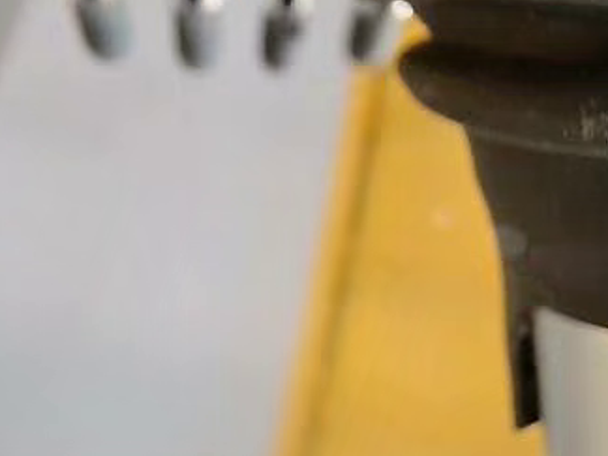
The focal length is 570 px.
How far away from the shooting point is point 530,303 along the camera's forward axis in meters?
0.090

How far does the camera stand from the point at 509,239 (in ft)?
0.286

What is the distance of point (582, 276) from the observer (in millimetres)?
81

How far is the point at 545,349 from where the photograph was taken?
9.2 centimetres

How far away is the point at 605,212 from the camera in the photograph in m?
0.075

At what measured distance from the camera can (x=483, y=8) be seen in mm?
61
